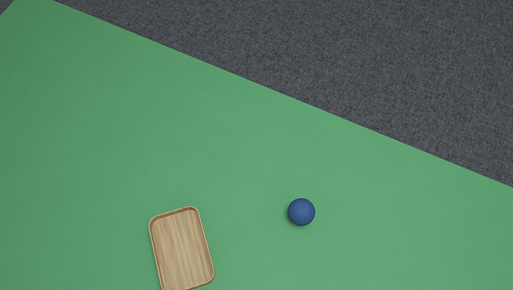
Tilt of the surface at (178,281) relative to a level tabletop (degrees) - 0°
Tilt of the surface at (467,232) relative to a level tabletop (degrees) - 0°
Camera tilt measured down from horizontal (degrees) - 65°
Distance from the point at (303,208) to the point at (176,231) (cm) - 20.2 cm
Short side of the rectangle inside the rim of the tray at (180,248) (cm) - 7.7 cm
